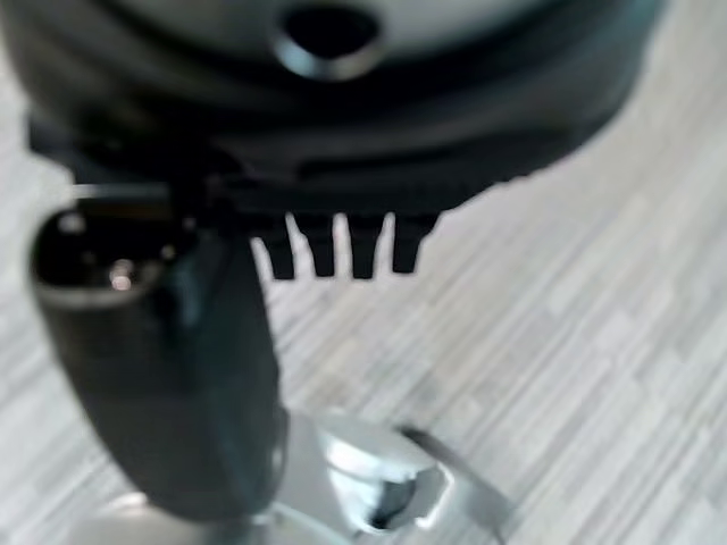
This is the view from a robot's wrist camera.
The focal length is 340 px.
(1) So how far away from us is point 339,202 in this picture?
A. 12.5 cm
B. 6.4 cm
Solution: B
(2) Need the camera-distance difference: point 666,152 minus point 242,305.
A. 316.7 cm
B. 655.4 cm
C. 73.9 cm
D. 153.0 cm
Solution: C
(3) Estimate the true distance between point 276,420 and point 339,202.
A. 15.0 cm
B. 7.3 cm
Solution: B
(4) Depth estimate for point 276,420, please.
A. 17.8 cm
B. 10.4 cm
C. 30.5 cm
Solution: B
